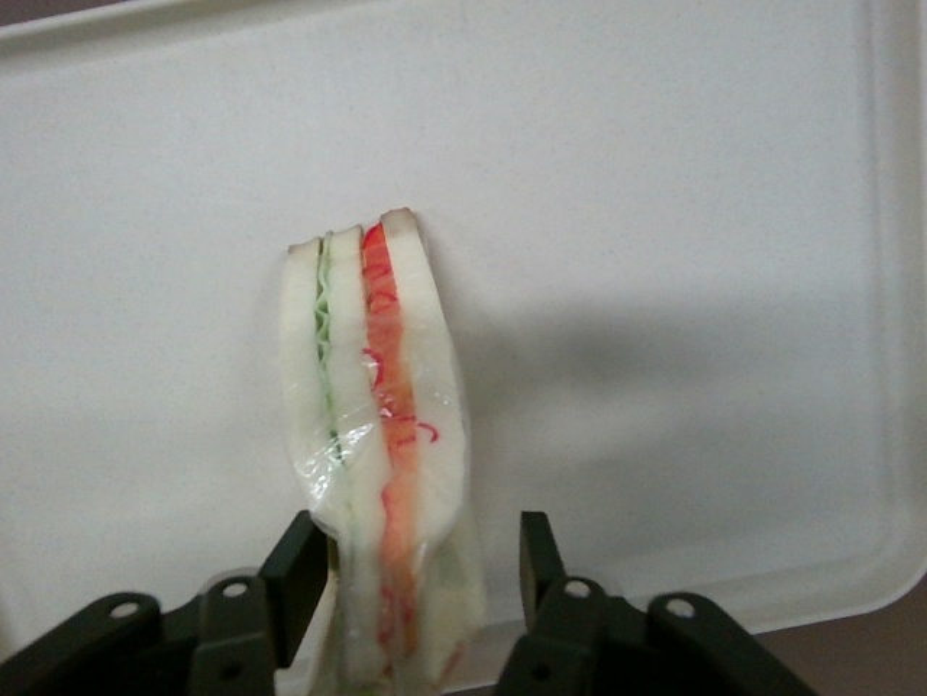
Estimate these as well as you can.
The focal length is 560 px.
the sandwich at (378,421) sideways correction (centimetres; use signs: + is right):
-1
